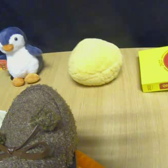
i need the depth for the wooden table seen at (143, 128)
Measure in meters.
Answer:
0.393 meters.
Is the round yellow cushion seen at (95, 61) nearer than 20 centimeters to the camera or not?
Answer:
No.
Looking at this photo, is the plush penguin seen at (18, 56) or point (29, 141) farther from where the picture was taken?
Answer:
The plush penguin seen at (18, 56).
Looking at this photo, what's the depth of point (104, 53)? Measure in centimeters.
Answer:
46.3 centimeters.
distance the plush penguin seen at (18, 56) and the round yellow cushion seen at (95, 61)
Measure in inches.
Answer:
10.3 inches.
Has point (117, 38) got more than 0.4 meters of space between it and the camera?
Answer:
Yes.
